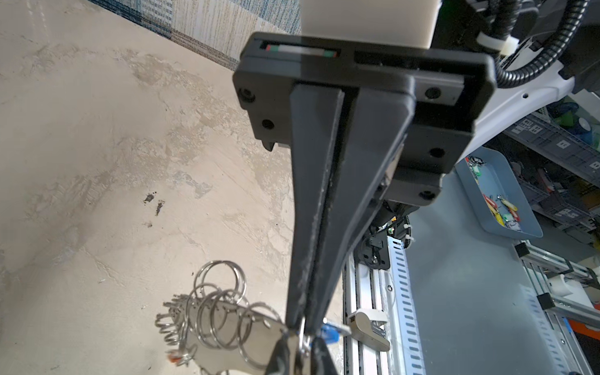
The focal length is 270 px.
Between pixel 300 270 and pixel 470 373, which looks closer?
pixel 300 270

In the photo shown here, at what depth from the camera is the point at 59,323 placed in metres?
0.271

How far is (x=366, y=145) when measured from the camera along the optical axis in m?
0.095

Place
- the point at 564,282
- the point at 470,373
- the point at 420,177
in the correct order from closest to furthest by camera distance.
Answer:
the point at 420,177, the point at 470,373, the point at 564,282

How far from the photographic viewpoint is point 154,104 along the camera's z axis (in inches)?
18.66

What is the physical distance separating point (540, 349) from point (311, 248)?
0.727m

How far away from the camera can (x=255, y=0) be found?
580 millimetres

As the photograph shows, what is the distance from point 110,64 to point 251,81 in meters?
0.506

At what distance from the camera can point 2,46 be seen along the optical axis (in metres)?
0.413

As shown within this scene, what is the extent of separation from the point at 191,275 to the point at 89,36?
45.5 centimetres

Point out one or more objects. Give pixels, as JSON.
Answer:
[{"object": "blue tag", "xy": [330, 331]}, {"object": "red tag", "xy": [174, 359]}]

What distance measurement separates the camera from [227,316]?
12.0cm

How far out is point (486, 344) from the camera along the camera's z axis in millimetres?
496

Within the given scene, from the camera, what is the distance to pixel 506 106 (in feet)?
1.125

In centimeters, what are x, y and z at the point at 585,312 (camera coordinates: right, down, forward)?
(70.0, 28.7, 67.3)

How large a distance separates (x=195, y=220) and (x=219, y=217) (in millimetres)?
35

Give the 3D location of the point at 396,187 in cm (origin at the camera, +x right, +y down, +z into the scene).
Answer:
(4.9, 0.0, 14.0)

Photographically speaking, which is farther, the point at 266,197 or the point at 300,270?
the point at 266,197
